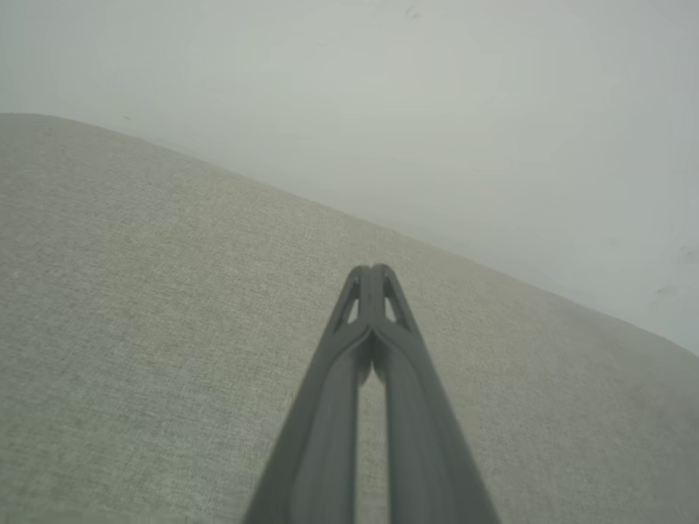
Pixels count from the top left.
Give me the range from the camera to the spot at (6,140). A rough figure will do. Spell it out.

Thirty-four centimetres.

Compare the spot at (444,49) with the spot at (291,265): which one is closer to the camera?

The spot at (291,265).

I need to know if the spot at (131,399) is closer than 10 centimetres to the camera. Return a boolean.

False

